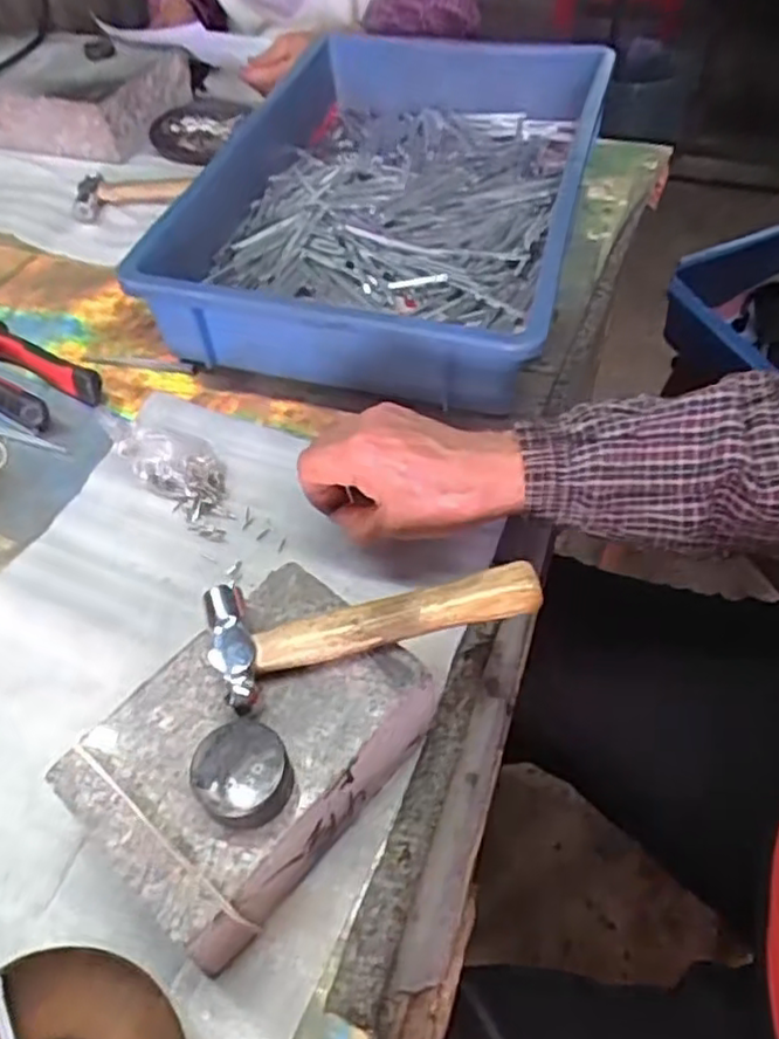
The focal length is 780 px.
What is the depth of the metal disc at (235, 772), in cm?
31.9
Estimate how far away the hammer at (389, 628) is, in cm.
36.6
